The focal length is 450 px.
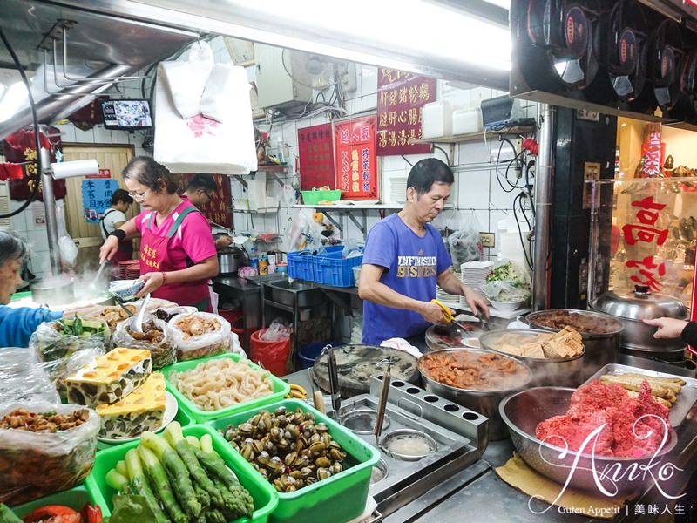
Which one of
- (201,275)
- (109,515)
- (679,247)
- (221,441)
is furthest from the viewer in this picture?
(201,275)

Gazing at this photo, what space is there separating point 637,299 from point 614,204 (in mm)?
907

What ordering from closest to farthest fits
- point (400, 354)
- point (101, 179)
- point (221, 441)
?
1. point (221, 441)
2. point (400, 354)
3. point (101, 179)

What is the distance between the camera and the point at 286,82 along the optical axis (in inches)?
212

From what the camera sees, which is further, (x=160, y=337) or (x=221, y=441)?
(x=160, y=337)

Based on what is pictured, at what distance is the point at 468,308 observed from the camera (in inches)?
138

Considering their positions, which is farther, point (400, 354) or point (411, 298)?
point (411, 298)

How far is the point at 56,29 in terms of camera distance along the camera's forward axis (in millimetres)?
1287

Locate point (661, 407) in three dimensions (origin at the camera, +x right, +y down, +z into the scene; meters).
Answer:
(1.01, 0.47, 1.44)

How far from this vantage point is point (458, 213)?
14.0 ft

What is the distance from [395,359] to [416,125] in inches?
120

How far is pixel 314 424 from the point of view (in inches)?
49.4

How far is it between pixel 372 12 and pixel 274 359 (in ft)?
13.2

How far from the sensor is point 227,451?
111cm

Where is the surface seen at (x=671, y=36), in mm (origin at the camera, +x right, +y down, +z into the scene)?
(1556, -1085, 2156)

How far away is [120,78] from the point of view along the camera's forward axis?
164 centimetres

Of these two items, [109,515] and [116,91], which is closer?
[109,515]

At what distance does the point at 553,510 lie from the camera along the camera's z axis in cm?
118

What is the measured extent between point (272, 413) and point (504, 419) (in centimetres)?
71

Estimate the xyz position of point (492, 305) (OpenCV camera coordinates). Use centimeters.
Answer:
(107, 33, 333)

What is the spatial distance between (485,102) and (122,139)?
7180 mm

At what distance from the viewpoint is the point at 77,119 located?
717 centimetres

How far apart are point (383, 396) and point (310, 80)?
4.86 meters
